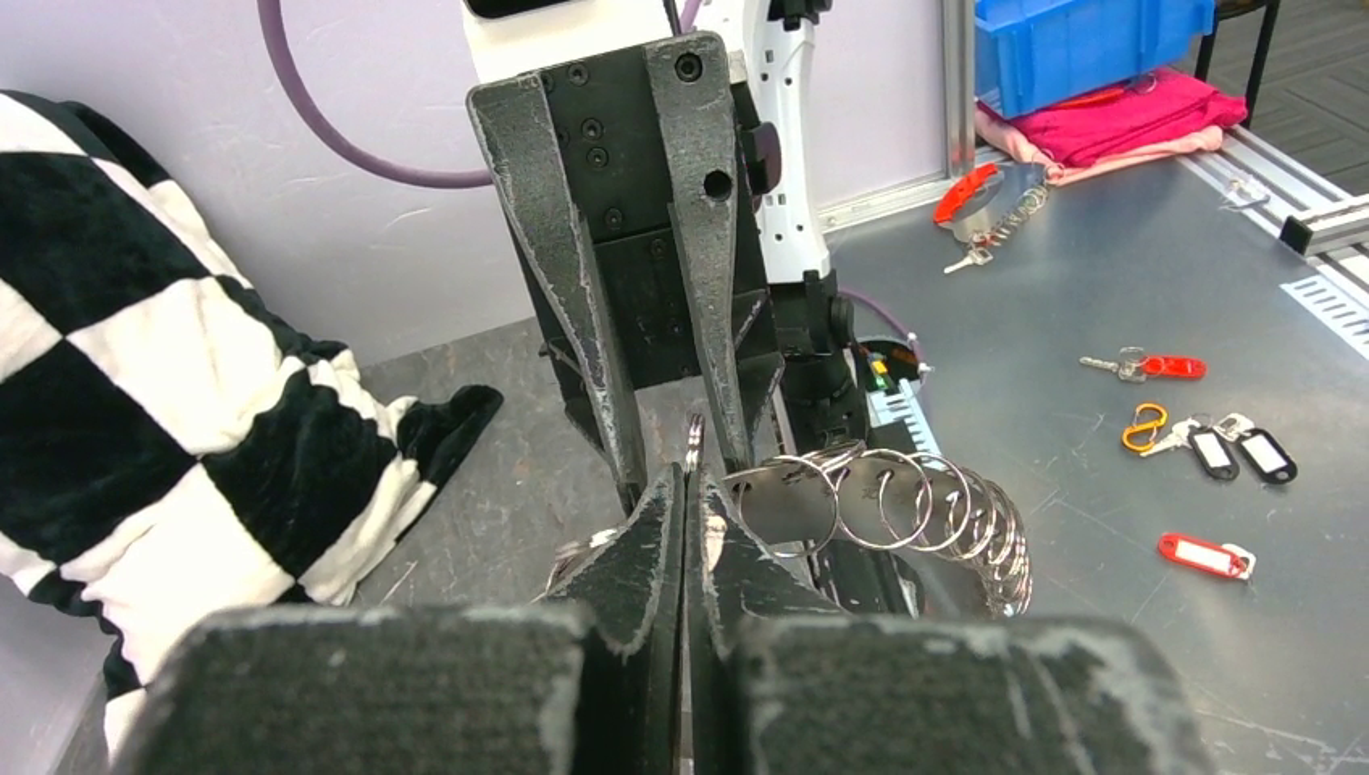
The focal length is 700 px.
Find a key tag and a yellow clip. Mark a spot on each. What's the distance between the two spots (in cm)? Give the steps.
Key tag: at (1219, 464), depth ≈ 51.6 cm
Yellow clip: at (1138, 427), depth ≈ 55.7 cm
Gap in the image plane ≈ 4.3 cm
Depth gap = 55.7 − 51.6 = 4.1 cm
Distance = √(gap in the image plane² + depth gap²) = √(4.3² + 4.1²) = 5.9 cm
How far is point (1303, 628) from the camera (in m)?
0.43
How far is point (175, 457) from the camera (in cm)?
58.7
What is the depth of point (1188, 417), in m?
0.56
